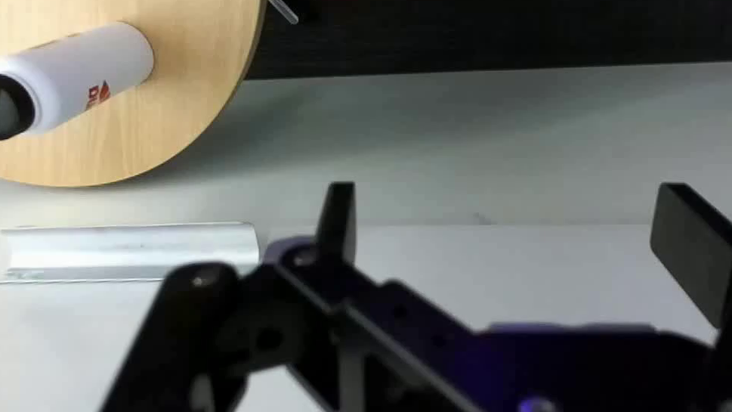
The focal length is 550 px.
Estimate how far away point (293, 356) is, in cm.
11.6
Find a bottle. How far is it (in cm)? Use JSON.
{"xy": [50, 82], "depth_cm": 59.2}
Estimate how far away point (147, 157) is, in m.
0.846
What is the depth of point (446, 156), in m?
0.956
